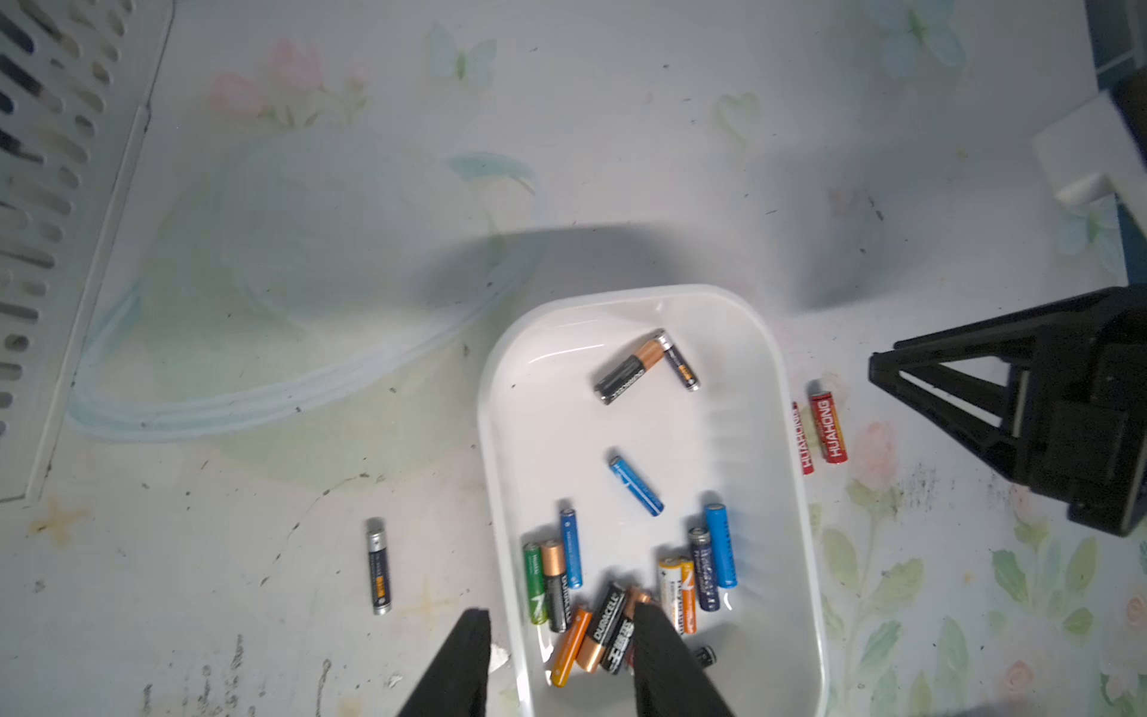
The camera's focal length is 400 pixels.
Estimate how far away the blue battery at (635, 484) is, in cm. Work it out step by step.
Physical span: about 4.6 cm
Edge pixels: (611, 458), (660, 513)
Span in the image = sqrt((660 - 611)^2 + (513 - 458)^2) = 74 px
Distance = focal length * physical span / span in the image = 400 * 4.6 / 74 = 24.9 cm
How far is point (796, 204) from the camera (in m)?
0.293
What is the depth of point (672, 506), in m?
0.264
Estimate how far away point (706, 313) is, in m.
0.228
